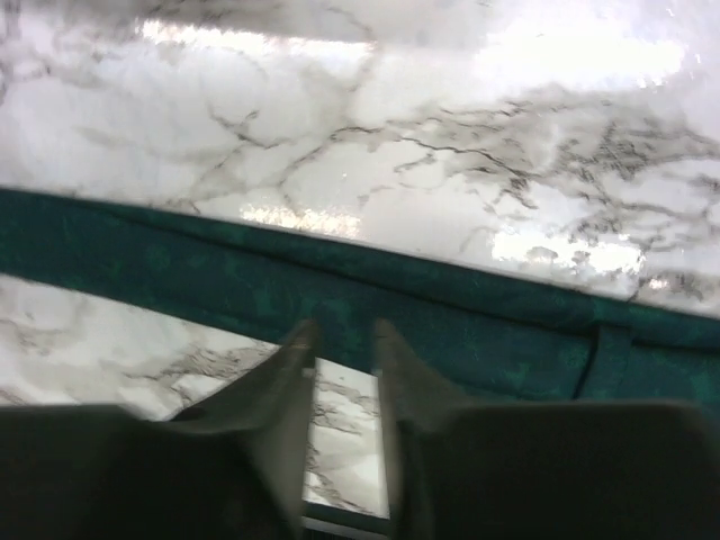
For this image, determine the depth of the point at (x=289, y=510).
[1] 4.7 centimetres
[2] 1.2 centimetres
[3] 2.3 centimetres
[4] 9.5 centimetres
4
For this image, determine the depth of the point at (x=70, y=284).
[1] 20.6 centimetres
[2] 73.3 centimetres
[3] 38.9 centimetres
1
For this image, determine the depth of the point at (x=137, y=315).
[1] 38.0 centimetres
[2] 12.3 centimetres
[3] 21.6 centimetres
3
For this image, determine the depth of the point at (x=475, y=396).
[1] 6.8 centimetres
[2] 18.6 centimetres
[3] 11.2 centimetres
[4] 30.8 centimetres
2
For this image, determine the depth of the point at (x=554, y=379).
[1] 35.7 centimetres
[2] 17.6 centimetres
2
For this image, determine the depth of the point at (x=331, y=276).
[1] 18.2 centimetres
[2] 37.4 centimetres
1
